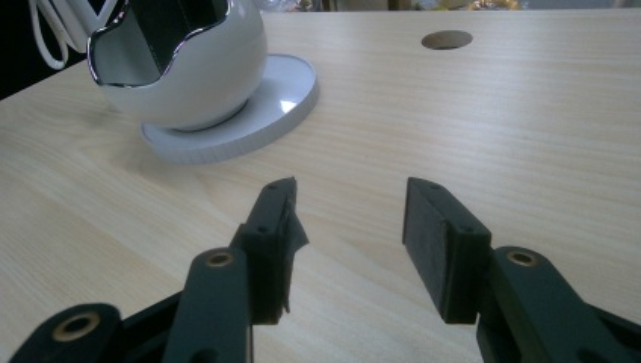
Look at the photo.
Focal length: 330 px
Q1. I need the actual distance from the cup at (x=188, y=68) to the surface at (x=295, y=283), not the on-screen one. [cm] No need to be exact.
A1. About 15 cm

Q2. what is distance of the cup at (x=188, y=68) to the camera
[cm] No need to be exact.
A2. About 21 cm

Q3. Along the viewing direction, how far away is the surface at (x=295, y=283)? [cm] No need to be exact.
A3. About 16 cm

